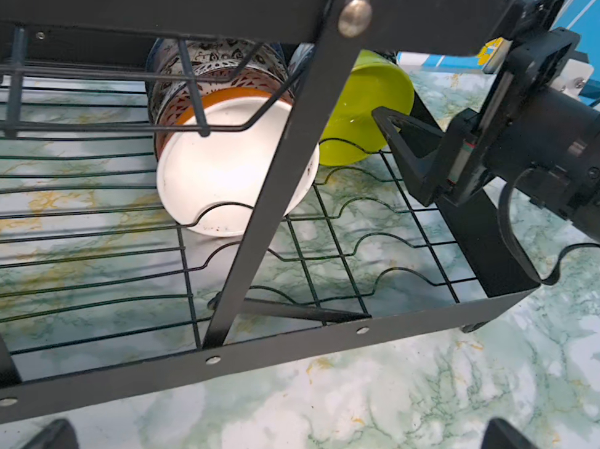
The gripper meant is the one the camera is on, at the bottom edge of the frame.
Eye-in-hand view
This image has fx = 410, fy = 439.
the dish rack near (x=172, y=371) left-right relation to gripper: left
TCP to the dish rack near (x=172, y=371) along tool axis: 10 centimetres
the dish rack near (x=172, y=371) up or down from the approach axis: down
